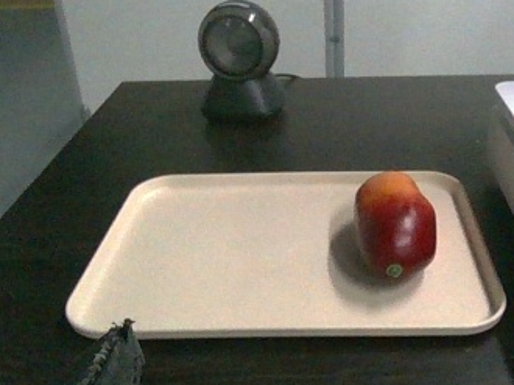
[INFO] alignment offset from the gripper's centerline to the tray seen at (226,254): Left by 95 mm; down by 218 mm.
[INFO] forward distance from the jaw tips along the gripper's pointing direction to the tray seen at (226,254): 338 mm.
